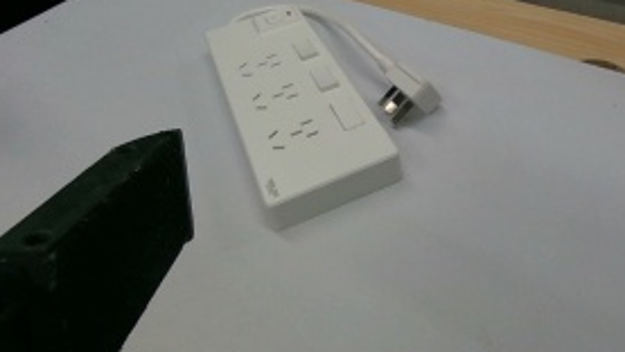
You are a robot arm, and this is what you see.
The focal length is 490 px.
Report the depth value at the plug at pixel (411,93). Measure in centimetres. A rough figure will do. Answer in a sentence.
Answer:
From where the picture was taken, the plug at pixel (411,93) is about 33 cm away.
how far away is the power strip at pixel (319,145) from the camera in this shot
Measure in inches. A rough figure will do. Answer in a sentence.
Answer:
From where the picture was taken, the power strip at pixel (319,145) is about 12 in away.
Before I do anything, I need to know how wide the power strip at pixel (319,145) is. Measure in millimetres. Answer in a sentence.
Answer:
From the image, the width of the power strip at pixel (319,145) is estimated at 83 mm.
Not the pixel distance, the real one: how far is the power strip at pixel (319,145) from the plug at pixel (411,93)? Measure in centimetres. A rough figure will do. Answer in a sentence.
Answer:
The segment joining the power strip at pixel (319,145) and the plug at pixel (411,93) has a length of 7 cm.
